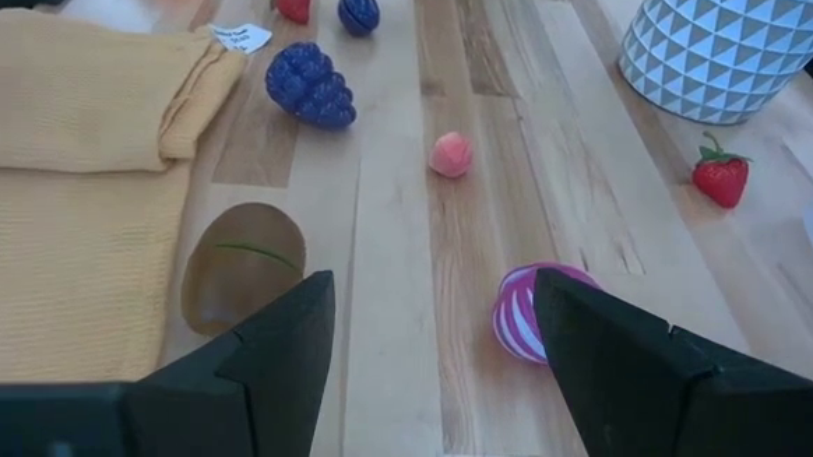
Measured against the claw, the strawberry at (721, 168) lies right.
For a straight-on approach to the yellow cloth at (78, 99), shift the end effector 0.205 meters left and 0.021 meters up.
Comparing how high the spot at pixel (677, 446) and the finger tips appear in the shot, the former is lower.
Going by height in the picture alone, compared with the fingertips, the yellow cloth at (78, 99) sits higher.
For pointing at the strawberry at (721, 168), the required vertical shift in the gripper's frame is down.
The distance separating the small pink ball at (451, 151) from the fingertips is 0.189 meters.
